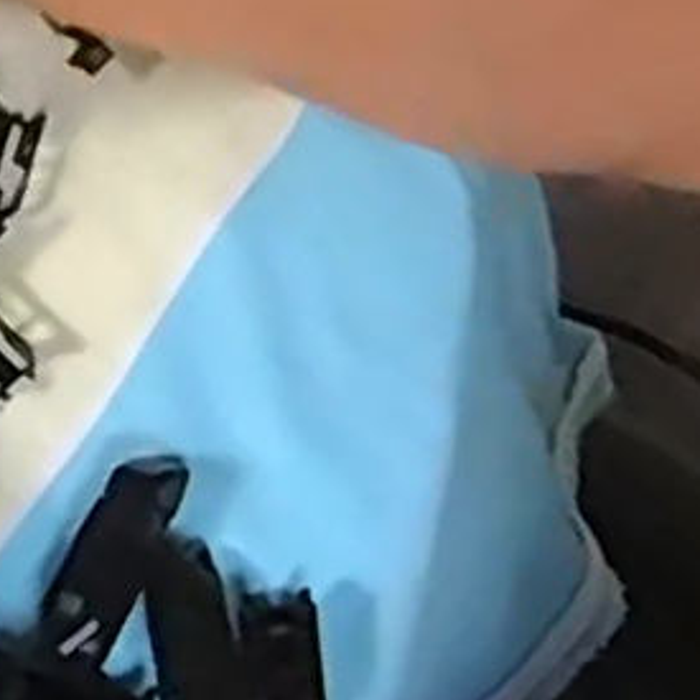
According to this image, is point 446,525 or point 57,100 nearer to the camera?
point 446,525

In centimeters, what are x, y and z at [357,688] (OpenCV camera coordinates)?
(0.2, 9.6, 43.1)

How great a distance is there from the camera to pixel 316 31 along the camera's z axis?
1.378 feet

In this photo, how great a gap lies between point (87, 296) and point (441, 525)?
13.3cm

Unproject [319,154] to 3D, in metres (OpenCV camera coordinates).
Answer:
(-0.010, -0.062, 0.494)

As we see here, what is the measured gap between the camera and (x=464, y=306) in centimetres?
47.8

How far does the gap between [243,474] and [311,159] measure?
10.5 centimetres

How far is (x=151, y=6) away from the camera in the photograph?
42.8 cm

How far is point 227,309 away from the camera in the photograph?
481 millimetres

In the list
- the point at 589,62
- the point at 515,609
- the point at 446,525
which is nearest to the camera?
the point at 589,62

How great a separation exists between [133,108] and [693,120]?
192 millimetres

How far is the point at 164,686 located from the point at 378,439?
0.098 m

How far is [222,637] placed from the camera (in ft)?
1.407

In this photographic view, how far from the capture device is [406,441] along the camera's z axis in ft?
1.510

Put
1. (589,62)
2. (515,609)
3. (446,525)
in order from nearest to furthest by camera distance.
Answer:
1. (589,62)
2. (446,525)
3. (515,609)

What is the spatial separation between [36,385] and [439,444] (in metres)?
0.125

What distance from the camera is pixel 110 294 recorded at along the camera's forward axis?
1.588 ft

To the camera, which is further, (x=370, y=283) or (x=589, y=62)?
(x=370, y=283)

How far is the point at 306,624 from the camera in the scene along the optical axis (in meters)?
0.429

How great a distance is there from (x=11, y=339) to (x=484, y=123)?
163 mm

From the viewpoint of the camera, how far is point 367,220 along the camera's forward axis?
1.593 feet

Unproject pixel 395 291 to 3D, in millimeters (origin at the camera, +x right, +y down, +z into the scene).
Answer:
(14, -18, 476)
